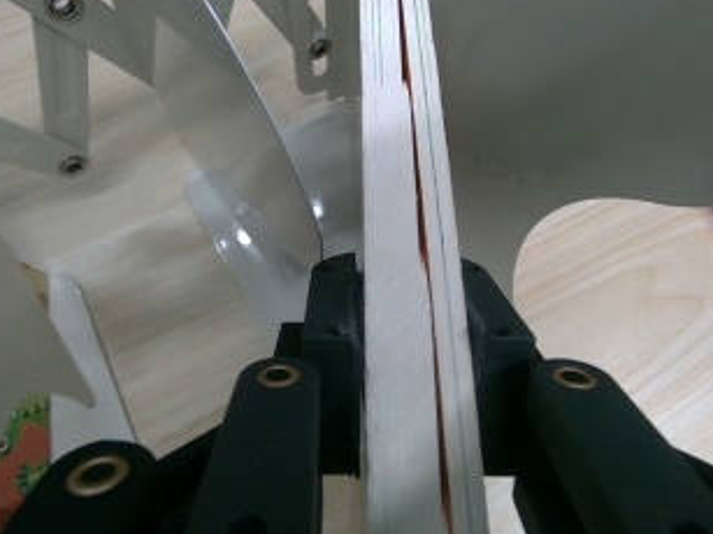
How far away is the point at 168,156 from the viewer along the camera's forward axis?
22.4 cm

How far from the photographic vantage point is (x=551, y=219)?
223 mm

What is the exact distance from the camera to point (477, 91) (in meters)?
0.140

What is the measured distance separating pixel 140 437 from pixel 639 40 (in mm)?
191

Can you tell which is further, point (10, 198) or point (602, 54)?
point (10, 198)

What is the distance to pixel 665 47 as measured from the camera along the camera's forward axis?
87mm

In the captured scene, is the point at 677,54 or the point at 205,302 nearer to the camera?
the point at 677,54

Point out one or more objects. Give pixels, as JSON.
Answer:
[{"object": "folding book rack", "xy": [242, 182]}]

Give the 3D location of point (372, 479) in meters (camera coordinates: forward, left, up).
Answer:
(0.068, -0.002, -0.029)

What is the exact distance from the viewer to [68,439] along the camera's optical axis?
0.590 ft

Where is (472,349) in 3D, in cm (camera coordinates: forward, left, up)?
(7.9, -1.8, -1.3)

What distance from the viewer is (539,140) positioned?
129 millimetres

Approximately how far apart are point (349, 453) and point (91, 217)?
7.17 inches

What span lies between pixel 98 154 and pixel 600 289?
226 millimetres

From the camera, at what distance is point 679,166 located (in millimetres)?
97

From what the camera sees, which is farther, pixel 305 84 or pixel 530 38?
pixel 305 84

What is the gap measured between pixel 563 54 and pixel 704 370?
0.526ft

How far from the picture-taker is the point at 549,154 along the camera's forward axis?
0.421 feet
